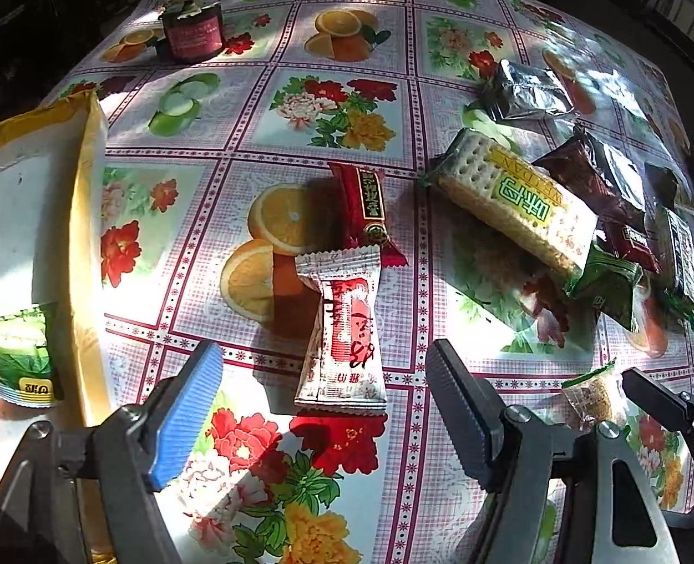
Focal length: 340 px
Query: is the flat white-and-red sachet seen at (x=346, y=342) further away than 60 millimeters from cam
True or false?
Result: True.
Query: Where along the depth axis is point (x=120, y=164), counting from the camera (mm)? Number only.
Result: 189
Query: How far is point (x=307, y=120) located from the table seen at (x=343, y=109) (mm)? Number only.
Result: 30
